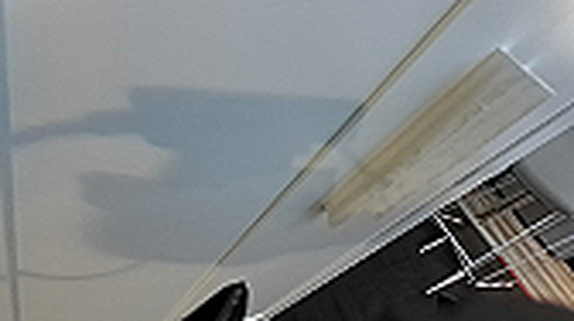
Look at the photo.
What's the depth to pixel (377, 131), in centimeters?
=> 25.4 centimeters
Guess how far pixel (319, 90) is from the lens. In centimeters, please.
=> 18.9 centimeters
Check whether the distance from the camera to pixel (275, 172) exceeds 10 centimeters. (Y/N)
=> Y
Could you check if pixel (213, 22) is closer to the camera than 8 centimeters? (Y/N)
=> N
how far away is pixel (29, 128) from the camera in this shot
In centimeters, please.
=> 13.0 centimeters
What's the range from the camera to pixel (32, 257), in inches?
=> 8.1 inches
